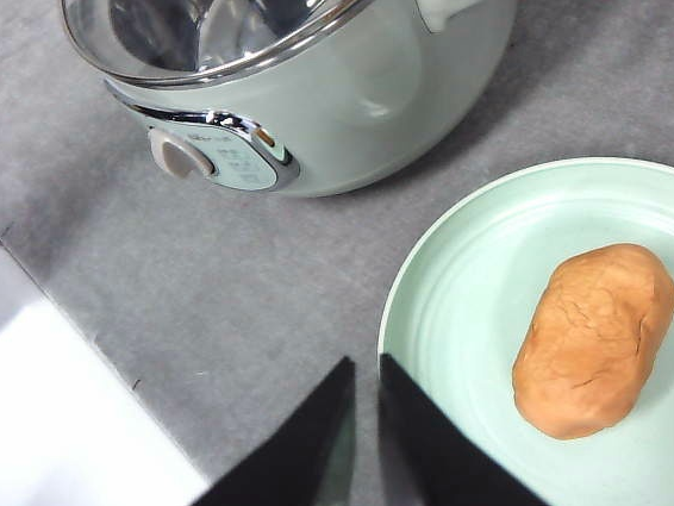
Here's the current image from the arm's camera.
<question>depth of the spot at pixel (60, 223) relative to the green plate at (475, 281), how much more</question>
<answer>The spot at pixel (60, 223) is 0.167 m farther back.</answer>
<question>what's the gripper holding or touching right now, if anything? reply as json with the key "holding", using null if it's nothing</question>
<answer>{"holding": null}</answer>
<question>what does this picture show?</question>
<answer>a gripper's dark fingertips reach in over a grey surface where a brownish-orange, bread-like lump sits on a pale green plate near an electric cooking pot.</answer>
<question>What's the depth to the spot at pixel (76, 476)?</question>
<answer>About 0.365 m from the camera.</answer>
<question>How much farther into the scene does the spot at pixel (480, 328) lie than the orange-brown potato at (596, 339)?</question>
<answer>0.075 m more distance.</answer>
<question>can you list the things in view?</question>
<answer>a pale green electric pot with a knob, a light green plate, an orange-brown lump that looks like bread or a potato, a grey tabletop and the dark tips of the gripper.</answer>
